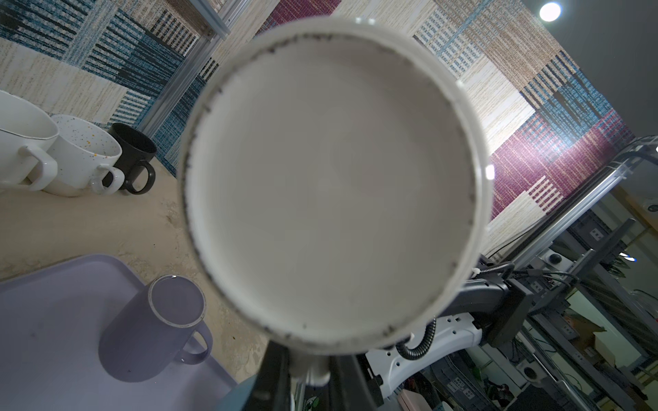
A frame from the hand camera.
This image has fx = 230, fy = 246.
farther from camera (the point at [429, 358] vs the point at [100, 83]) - the point at [100, 83]
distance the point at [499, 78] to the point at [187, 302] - 832 millimeters
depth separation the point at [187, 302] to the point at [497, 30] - 287 millimeters
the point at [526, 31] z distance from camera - 585 millimeters
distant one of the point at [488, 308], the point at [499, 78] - the point at [499, 78]
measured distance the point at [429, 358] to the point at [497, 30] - 738 millimeters
